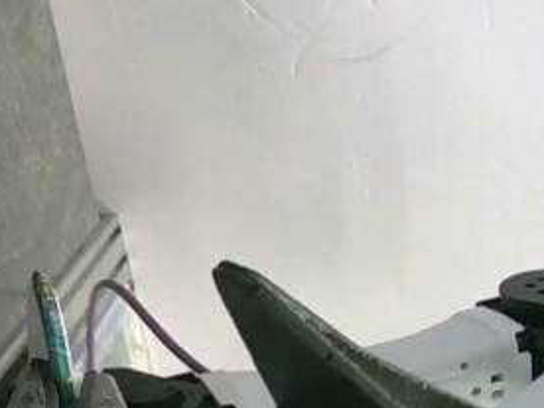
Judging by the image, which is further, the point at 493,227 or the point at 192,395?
the point at 493,227

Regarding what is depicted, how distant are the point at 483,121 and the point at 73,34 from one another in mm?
349

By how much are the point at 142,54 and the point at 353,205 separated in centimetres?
22.7

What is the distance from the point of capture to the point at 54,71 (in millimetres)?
698

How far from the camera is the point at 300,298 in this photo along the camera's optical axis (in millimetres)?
819

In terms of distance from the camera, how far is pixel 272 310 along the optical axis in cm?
22.4

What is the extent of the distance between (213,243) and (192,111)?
0.416 ft

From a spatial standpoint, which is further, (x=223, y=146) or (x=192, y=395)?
(x=223, y=146)

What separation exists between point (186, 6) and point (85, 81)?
11.0 cm

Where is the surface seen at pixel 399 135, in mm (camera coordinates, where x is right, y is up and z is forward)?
(101, 56, 762)

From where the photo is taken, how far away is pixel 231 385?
1.596 feet

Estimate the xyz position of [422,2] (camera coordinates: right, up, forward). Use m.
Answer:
(0.111, 0.155, 0.725)

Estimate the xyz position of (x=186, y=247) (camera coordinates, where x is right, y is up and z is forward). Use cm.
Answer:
(-8.3, -4.1, 81.1)

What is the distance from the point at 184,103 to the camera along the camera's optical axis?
29.98 inches

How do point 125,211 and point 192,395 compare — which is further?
point 125,211

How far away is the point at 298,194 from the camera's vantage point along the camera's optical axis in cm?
78.4

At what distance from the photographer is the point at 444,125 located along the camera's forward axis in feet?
2.479

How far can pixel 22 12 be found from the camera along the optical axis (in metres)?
0.649

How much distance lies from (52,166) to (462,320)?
33.2cm

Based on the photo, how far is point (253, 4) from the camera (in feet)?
2.399

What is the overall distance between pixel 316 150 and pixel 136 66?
172mm
